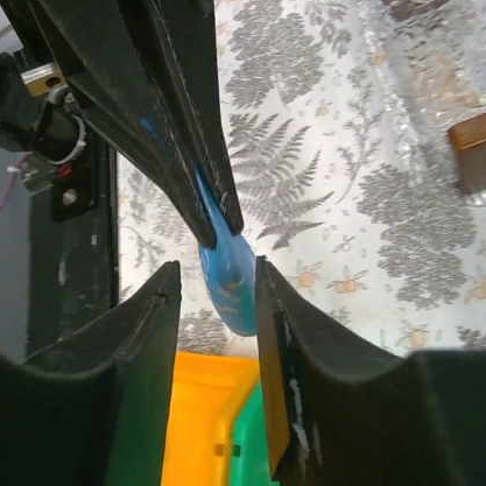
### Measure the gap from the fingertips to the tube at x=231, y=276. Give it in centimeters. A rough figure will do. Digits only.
2

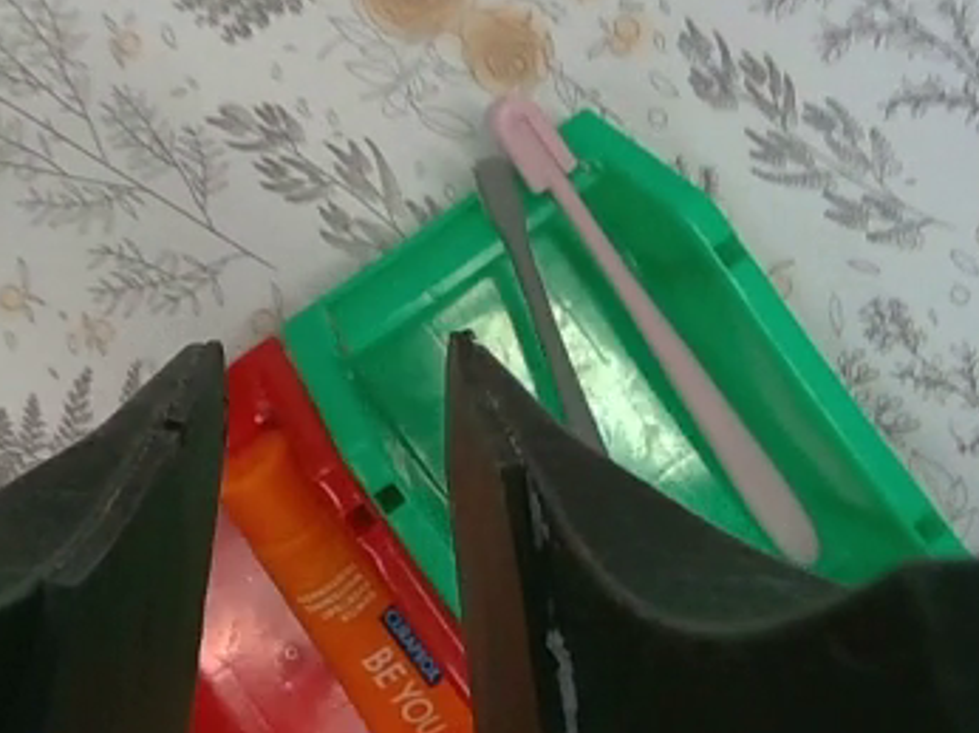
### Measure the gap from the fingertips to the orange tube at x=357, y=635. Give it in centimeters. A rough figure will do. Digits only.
21

